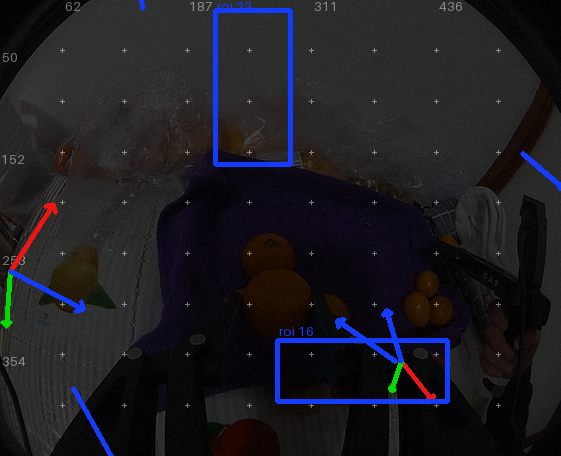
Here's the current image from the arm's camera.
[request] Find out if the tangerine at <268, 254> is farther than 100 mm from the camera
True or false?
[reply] true
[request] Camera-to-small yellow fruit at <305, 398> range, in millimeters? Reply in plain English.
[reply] I'd say 116 mm.
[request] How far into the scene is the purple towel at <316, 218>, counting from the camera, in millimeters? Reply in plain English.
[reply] It's about 247 mm away.
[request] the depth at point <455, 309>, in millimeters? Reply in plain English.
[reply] Around 204 mm.
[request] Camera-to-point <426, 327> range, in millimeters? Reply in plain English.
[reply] 203 mm.
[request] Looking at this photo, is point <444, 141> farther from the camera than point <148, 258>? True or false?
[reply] true
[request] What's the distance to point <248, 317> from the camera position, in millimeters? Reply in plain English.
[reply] Point <248, 317> sits about 113 mm away.
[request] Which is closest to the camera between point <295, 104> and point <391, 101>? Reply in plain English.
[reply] Point <295, 104> is in front.
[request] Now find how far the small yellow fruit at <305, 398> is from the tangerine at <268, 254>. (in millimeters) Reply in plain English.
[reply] I get 106 mm.
